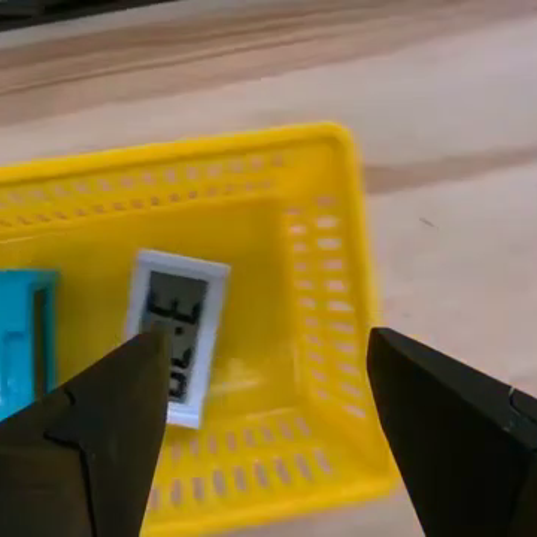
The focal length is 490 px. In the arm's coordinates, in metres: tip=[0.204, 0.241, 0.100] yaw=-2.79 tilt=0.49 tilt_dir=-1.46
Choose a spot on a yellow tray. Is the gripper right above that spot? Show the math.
Yellow tray: pixel (240, 200)
Going straight down, the gripper lands at: (225, 346)
Offset right in the image ≈ 0.005 m
Offset up in the image ≈ 0.058 m
Image right, in the arm's axes = (cos(yaw), sin(yaw)) = (cos(-2.79), sin(-2.79)) = (-0.939, -0.344)
Image up, in the arm's axes = (-sin(yaw), cos(yaw)) = (0.344, -0.939)
Move = offset right × image right + offset up × image up = 0.005 × (-0.939, -0.344) + 0.058 × (0.344, -0.939) = (0.015, -0.056) m
New position = tip + move = (0.204, 0.241) + (0.015, -0.056) = (0.219, 0.185) m
Distance to move = √(0.015² + (-0.056)²) = 0.058 m
Lined up (within 0.02 m)? 0.058 ≥ 0.02, so no
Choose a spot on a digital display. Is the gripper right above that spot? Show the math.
Digital display: pixel (178, 291)
Going straight down, the gripper lands at: (225, 346)
Offset right in the image ≈ -0.020 m
Offset up in the image ≈ 0.020 m
Image right, in the arm's axes = (cos(yaw), sin(yaw)) = (cos(-2.79), sin(-2.79)) = (-0.939, -0.344)
Image up, in the arm's axes = (-sin(yaw), cos(yaw)) = (0.344, -0.939)
Move = offset right × image right + offset up × image up = -0.020 × (-0.939, -0.344) + 0.020 × (0.344, -0.939) = (0.026, -0.012) m
New position = tip + move = (0.204, 0.241) + (0.026, -0.012) = (0.230, 0.229) m
Distance to move = √(0.026² + (-0.012)²) = 0.029 m
Lined up (within 0.02 m)? 0.029 ≥ 0.02, so no
